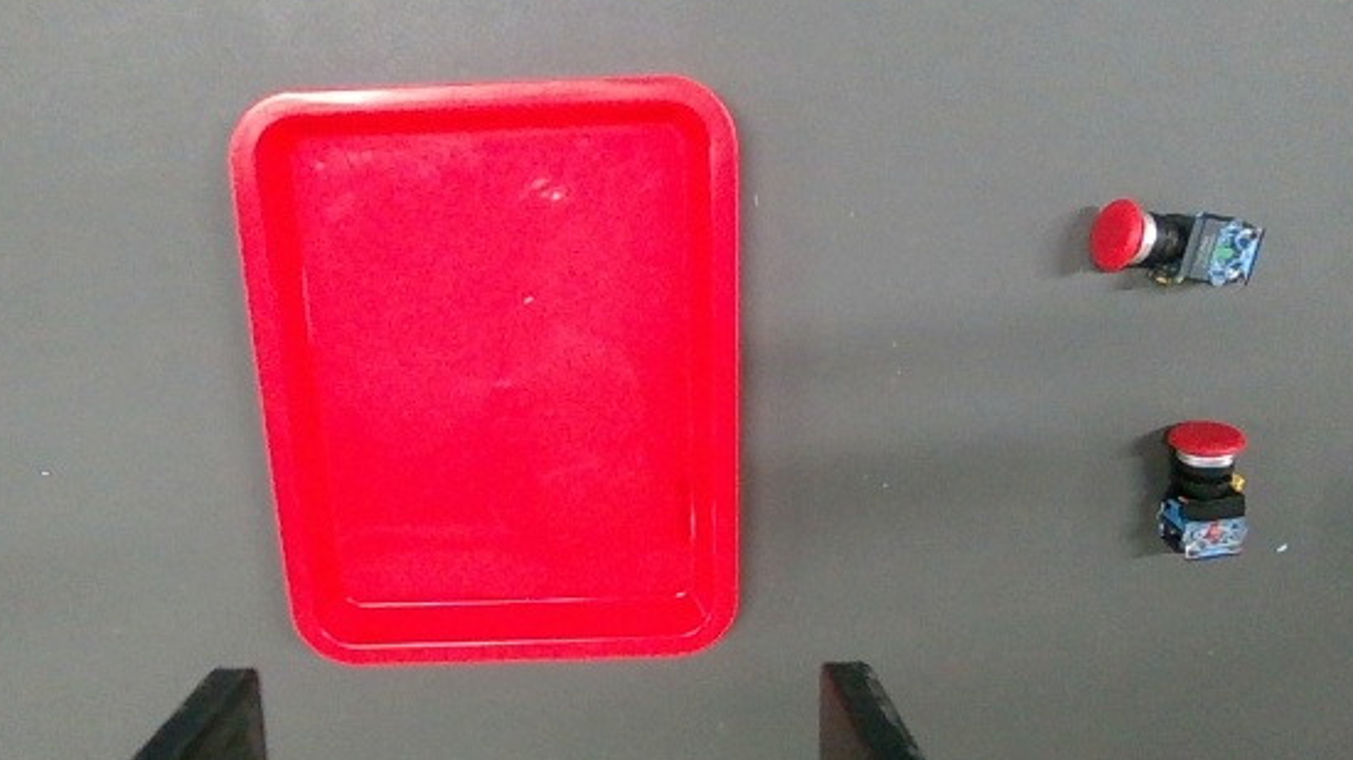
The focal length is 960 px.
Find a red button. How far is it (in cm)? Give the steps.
Pixel: (1120, 222)
Endpoints: (1118, 200), (1118, 269)
Size in the image = 269 - 200 = 69 px
True size ≈ 3.8 cm
Distance from the camera = focal length * true size / size in the image = 960 * 3.8 / 69 = 52.9 cm
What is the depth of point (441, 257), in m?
0.537
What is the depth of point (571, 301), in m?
0.544
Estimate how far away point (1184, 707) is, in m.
0.615
